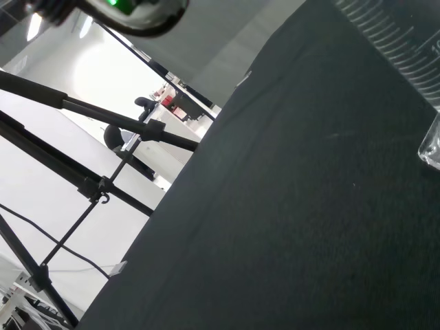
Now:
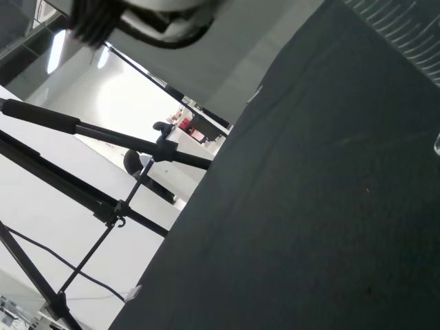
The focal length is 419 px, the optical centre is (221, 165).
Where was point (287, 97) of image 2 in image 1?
[277, 86]
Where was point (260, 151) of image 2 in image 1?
[249, 138]
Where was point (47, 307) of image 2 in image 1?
[29, 279]
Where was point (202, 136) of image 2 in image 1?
[184, 114]
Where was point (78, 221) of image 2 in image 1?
[57, 194]
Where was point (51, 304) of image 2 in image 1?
[34, 275]
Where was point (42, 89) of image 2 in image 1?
[21, 57]
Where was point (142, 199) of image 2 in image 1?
[124, 176]
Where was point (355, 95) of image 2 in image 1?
[345, 92]
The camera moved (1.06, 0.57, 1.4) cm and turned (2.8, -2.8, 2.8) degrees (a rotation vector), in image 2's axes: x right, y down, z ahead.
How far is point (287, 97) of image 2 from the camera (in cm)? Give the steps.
Match in image 1: (277, 86)
Lens distortion: small
Without the rotation = (277, 86) rotated by (-2.8, 2.8, -2.8) degrees = (294, 103)
Parallax in x = 294 - 287 = 7 px, too small to triangulate
Estimated depth ≈ 50.6 cm
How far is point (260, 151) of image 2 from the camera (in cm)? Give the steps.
Match in image 1: (249, 138)
Lens distortion: small
Without the rotation = (249, 138) rotated by (-2.8, 2.8, -2.8) degrees = (269, 157)
Parallax in x = 269 - 260 = 9 px, too small to triangulate
Estimated depth ≈ 44.6 cm
